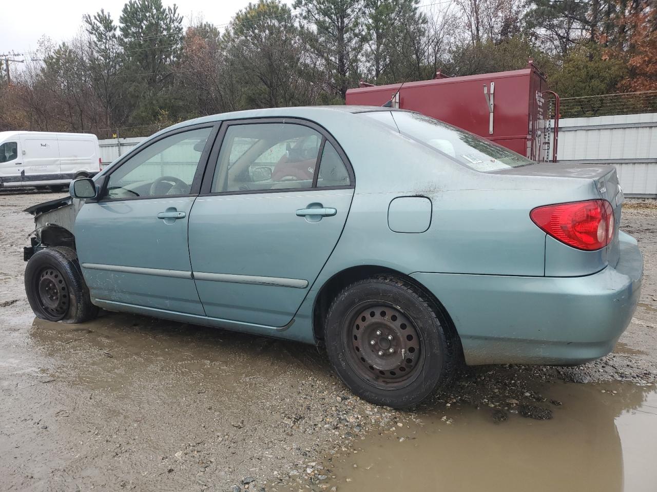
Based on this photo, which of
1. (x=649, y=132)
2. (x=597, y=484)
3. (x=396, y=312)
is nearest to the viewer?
(x=597, y=484)

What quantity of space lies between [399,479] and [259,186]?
1.74 meters

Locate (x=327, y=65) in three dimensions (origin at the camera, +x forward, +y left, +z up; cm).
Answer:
(2477, 4, 842)

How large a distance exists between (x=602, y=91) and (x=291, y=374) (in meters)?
20.8

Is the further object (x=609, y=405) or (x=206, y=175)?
(x=206, y=175)

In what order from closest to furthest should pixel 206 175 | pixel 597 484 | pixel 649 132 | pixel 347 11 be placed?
pixel 597 484 < pixel 206 175 < pixel 649 132 < pixel 347 11

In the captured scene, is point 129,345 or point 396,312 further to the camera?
point 129,345

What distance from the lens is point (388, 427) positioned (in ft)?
8.47

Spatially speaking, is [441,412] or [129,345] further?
[129,345]

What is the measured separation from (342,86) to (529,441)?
23.3 metres

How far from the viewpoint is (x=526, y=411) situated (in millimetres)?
2705

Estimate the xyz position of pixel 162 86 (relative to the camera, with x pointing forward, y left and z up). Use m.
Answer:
(32.09, 9.98, 9.64)

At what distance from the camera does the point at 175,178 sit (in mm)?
3572

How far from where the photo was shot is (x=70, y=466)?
231cm

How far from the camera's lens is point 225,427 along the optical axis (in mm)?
2604

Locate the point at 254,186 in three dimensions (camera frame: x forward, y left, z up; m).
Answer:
(3.12, 0.44, 0.35)

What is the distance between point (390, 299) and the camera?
2.59m

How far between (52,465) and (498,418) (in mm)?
2073

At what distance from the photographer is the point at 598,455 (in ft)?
7.66

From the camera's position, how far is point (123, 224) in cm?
359

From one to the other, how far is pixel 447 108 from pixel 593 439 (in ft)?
23.8

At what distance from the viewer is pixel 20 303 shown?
489 cm

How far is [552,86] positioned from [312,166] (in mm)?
20614
